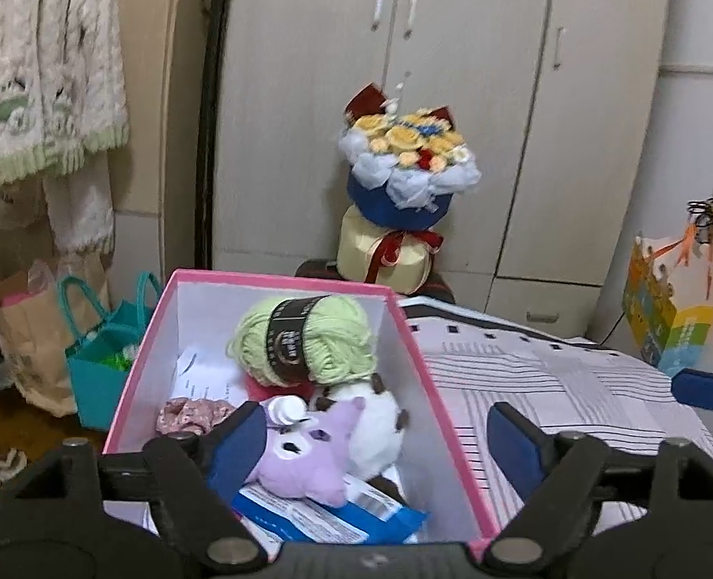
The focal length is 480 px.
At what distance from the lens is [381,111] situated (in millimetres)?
878

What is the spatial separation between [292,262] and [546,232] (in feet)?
2.126

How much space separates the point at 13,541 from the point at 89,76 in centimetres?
112.3

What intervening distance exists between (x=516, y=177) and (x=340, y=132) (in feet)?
1.432

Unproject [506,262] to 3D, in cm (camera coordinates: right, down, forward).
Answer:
(38.7, -7.0, 121.0)

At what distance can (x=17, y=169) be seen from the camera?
73.2 cm

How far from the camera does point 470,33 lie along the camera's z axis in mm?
953

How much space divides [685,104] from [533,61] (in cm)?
41.7

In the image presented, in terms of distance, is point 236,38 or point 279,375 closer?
point 279,375

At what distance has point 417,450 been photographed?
1.124ft

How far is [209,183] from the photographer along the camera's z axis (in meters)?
1.112

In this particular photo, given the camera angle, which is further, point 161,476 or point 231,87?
point 231,87

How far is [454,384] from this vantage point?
519mm

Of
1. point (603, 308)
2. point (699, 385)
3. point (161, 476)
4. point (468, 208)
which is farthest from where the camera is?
point (603, 308)

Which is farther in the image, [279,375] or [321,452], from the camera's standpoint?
[279,375]

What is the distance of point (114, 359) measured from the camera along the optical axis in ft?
3.383

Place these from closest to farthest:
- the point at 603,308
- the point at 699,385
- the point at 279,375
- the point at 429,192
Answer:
the point at 699,385 < the point at 279,375 < the point at 429,192 < the point at 603,308

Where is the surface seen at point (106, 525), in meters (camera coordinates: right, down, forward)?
(-0.038, 0.035, 0.060)

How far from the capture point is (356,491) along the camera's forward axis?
1.012 ft

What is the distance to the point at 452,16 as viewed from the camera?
0.935 meters

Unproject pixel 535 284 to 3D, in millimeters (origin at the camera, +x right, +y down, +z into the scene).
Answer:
(483, -14, 1246)

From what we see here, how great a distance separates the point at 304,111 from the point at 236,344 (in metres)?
0.750

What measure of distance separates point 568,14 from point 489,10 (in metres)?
0.204
